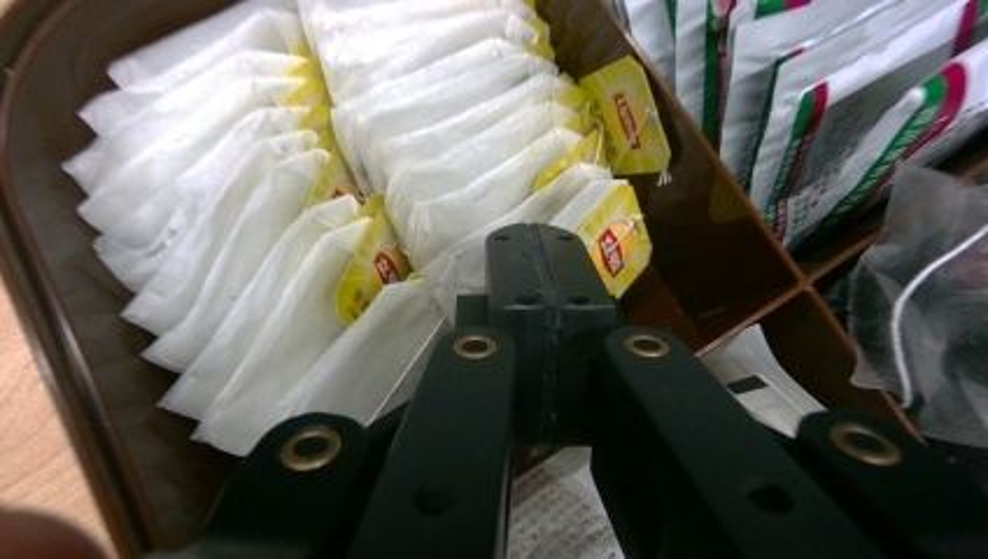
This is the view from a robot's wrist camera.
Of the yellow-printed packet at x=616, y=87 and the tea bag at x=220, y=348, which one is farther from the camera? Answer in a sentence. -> Of the tea bag at x=220, y=348 and the yellow-printed packet at x=616, y=87, the more remote from the camera is the yellow-printed packet.
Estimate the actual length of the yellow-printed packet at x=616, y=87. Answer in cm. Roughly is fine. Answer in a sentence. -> Lengthwise, the yellow-printed packet at x=616, y=87 comes in at around 3 centimetres.
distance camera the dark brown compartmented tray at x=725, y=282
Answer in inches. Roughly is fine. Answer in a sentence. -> From where the picture was taken, the dark brown compartmented tray at x=725, y=282 is about 5 inches away.
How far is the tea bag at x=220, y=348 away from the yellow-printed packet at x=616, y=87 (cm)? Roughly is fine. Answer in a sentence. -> Taking depth into account, the tea bag at x=220, y=348 and the yellow-printed packet at x=616, y=87 are 11 centimetres apart.
